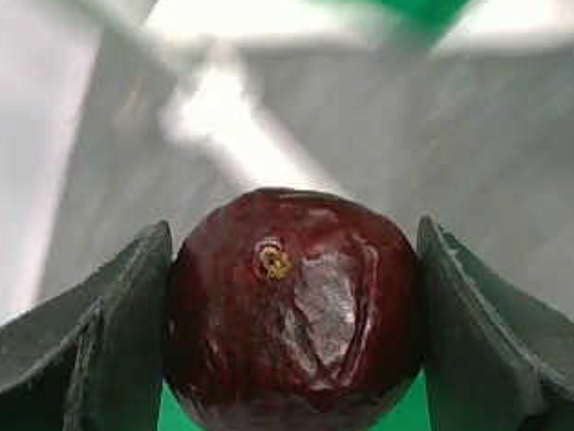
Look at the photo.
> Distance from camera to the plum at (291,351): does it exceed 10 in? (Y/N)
N.
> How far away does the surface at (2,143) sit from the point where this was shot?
The surface at (2,143) sits about 20.4 in away.
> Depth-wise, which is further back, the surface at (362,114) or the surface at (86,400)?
The more distant is the surface at (362,114).
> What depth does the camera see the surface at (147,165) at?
About 20.8 in.
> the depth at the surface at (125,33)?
About 16.9 in.
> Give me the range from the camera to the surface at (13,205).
It's 21.1 in away.
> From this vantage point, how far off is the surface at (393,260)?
It's 5.1 in away.
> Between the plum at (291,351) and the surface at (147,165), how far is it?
I get 16.8 in.
